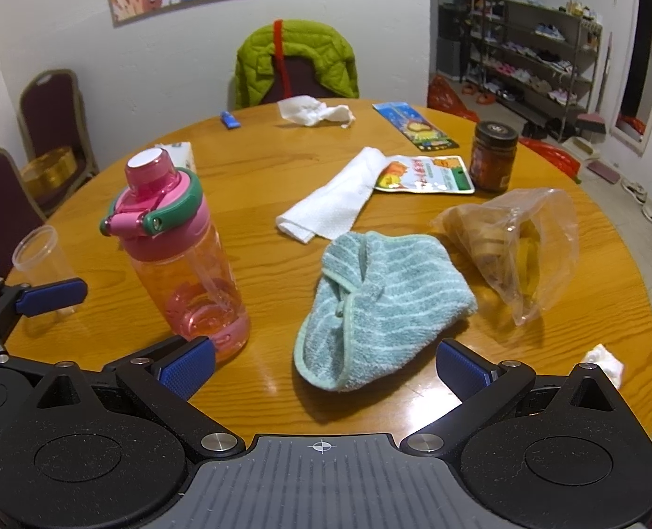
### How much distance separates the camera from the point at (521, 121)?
About 2.59m.

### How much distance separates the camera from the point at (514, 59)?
About 2.57m.

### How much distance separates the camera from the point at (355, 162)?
About 0.51m.

